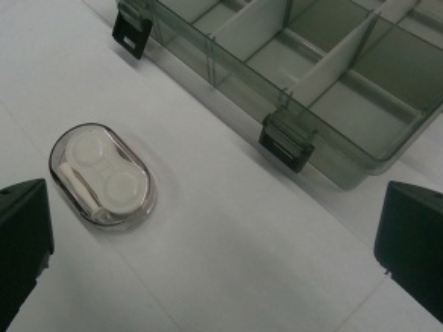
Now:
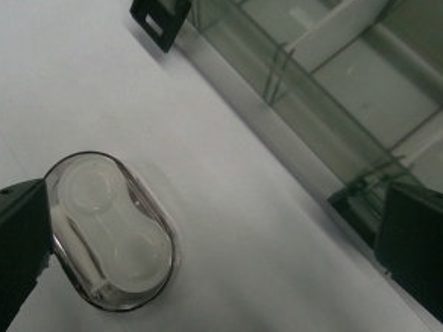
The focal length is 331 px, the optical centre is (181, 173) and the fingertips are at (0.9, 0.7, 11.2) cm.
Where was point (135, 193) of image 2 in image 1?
[121, 148]
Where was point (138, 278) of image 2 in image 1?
[125, 203]
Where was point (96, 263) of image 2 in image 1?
[94, 196]
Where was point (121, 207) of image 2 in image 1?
[111, 158]
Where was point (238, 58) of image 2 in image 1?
[189, 56]
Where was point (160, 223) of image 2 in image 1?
[139, 165]
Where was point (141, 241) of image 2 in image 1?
[126, 178]
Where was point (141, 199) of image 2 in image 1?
[125, 151]
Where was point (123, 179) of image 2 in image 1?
[112, 140]
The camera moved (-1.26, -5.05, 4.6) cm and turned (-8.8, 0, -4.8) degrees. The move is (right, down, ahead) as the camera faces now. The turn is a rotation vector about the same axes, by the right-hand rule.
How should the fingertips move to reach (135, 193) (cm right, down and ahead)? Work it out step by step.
Same point in image 1: (121, 148)
Lens distortion: small
Without the rotation = (121, 148) rotated by (8.8, 0, 4.8) degrees = (124, 91)
Shift in y = 91 - 193 = -102 px
Pixels from centre = 91 - 173 = -82 px
Depth = (focal length * move down - pixels from centre * move ahead) / shift = (331 * (-5.05) - (-82) * 4.6) / (-102) = (-1671.55 - (-377.2)) / (-102) = -1294.35 / (-102) = 12.7 cm
Right of the camera = (x - centre x) * depth / focal length = (135 - 181) * 12.7 / 331 = -1.8 cm
Down from the camera = (y - centre y) * depth / focal length = (193 - 173) * 12.7 / 331 = 0.8 cm
Offset = (right, down, depth) - fingertips = (-1.8, 0.8, 12.7) - (0.9, 0.7, 11.2) = (-2.7, 0.1, 1.5) cm
Between the fingers? maybe
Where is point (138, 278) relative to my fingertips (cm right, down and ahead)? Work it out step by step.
Same point in image 1: (125, 203)
Lens distortion: small
Without the rotation = (125, 203) rotated by (8.8, 0, 4.8) degrees = (125, 147)
Shift in y = 147 - 278 = -131 px
Pixels from centre = 147 - 173 = -26 px
Depth = (focal length * move down - pixels from centre * move ahead) / shift = (331 * (-5.05) - (-26) * 4.6) / (-131) = (-1671.55 - (-119.6)) / (-131) = -1551.95 / (-131) = 11.8 cm
Right of the camera = (x - centre x) * depth / focal length = (138 - 181) * 11.8 / 331 = -1.5 cm
Down from the camera = (y - centre y) * depth / focal length = (278 - 173) * 11.8 / 331 = 3.7 cm
Offset = (right, down, depth) - fingertips = (-1.5, 3.7, 11.8) - (0.9, 0.7, 11.2) = (-2.4, 3.0, 0.6) cm
Between the fingers? no
